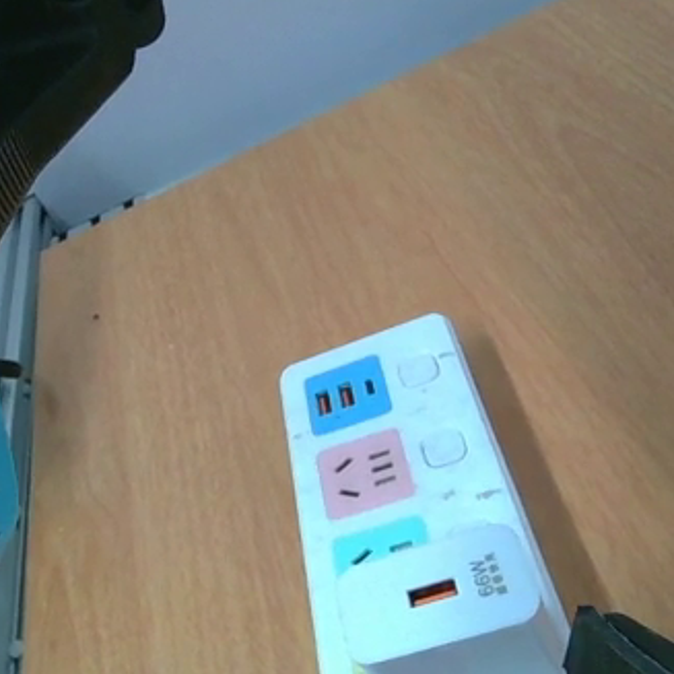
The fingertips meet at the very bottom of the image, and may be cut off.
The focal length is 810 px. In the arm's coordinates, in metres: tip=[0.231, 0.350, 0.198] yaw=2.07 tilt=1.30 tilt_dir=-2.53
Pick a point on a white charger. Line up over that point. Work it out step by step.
White charger: pixel (450, 625)
Spot straight below the gripper: below the image
Gap right in the image ~ 0.015 m
Gap up in the image ~ 0.058 m
Image right, in the arm's axes = (cos(yaw), sin(yaw)) = (cos(2.07), sin(2.07)) = (-0.479, 0.878)
Image up, in the arm's axes = (-sin(yaw), cos(yaw)) = (-0.878, -0.479)
Move = gap right * image right + gap up * image up = 0.015 * (-0.479, 0.878) + 0.058 * (-0.878, -0.479) = (-0.058, -0.015) m
Goal = tip + move = (0.231, 0.350) + (-0.058, -0.015) = (0.173, 0.335) m
Distance to move = sqrt((-0.058)**2 + (-0.015)**2) = 0.060 m
Lined up before moving (within 0.02 m)? 0.060 >= 0.02, so no
